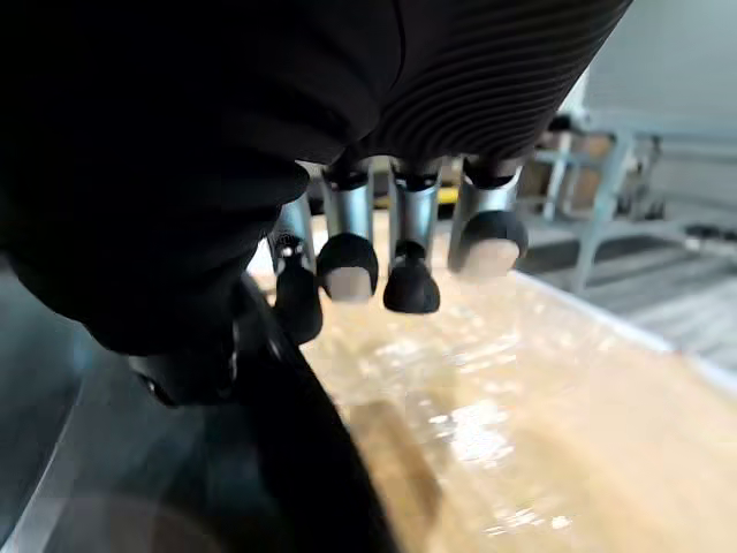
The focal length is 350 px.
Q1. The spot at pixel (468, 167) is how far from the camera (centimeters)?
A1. about 10 cm

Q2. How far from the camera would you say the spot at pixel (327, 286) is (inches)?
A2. about 5 in

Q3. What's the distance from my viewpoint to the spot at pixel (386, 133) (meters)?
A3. about 0.08 m

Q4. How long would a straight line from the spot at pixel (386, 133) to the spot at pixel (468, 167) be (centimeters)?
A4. about 4 cm

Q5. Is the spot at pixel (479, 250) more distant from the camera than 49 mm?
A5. yes

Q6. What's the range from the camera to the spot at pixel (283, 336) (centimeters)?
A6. about 10 cm

